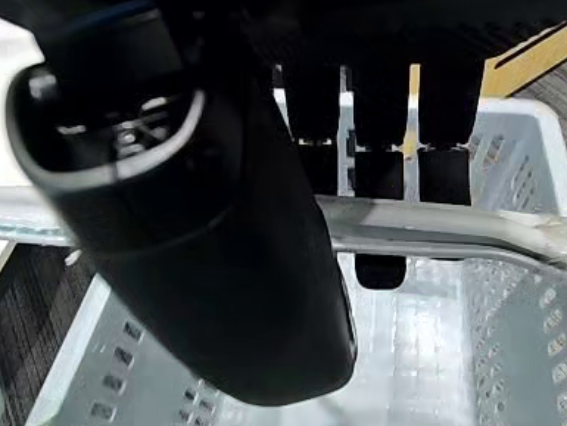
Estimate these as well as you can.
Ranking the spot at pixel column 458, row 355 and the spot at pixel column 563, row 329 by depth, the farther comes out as the spot at pixel column 458, row 355.
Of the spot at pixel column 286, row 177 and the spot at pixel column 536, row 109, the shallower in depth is the spot at pixel column 286, row 177.
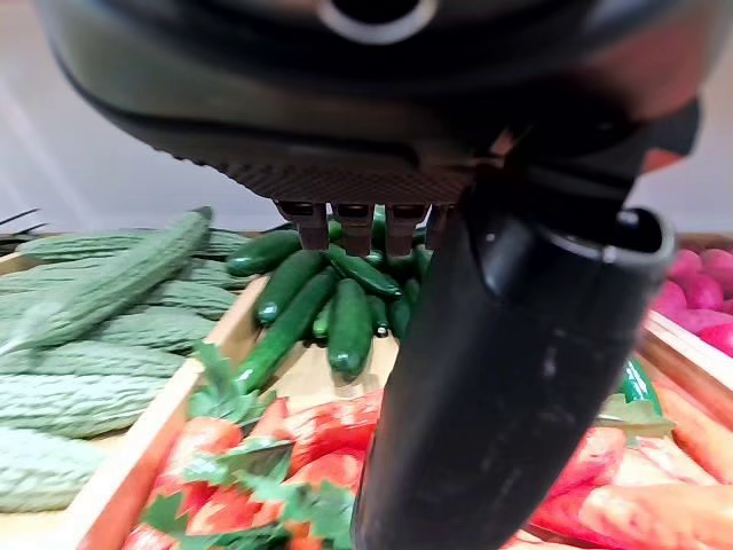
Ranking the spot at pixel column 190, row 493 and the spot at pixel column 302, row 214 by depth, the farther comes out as the spot at pixel column 190, row 493.
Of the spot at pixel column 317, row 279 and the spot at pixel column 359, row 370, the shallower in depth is the spot at pixel column 359, row 370.
